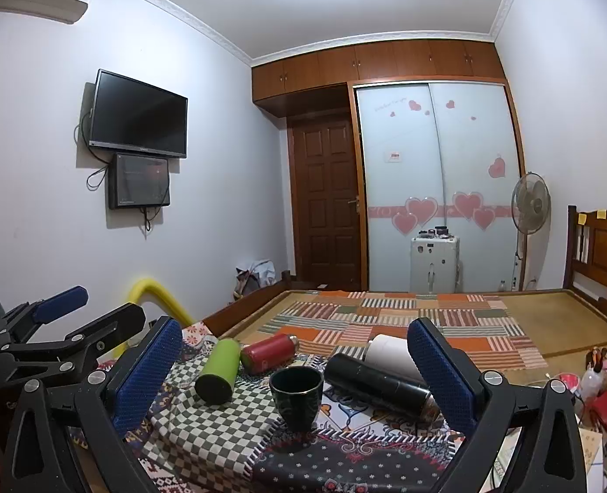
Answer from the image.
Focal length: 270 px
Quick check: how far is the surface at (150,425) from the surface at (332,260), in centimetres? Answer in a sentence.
Taking depth into account, the surface at (150,425) and the surface at (332,260) are 284.4 centimetres apart.
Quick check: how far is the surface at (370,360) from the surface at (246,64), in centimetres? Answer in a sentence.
Taking depth into account, the surface at (370,360) and the surface at (246,64) are 292.1 centimetres apart.
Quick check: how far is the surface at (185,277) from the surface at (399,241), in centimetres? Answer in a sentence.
Taking depth into account, the surface at (185,277) and the surface at (399,241) are 173.6 centimetres apart.
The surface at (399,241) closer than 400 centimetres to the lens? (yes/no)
Yes.
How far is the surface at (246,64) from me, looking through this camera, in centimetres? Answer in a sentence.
Measured from the camera, the surface at (246,64) is 233.4 centimetres away.
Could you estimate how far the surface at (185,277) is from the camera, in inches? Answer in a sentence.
Seen from the camera, the surface at (185,277) lies at a depth of 66.4 inches.
